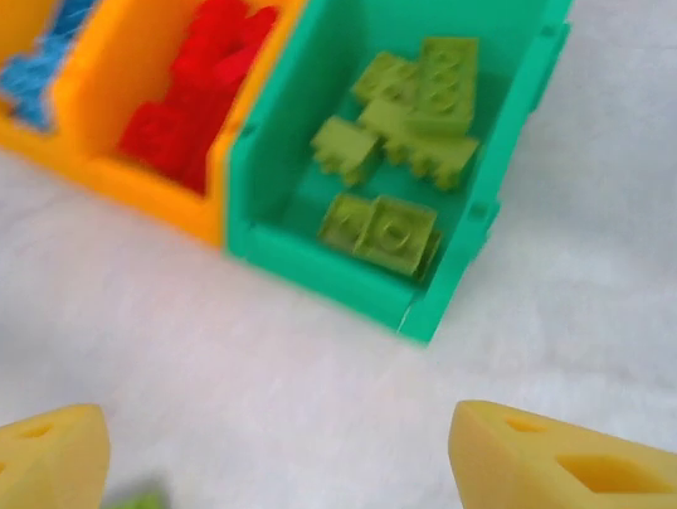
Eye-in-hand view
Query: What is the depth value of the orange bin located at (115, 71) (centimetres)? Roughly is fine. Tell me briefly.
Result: About 31 cm.
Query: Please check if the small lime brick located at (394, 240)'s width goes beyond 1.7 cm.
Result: yes
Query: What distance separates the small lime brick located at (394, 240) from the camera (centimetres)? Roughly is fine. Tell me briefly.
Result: Depth: 25 cm.
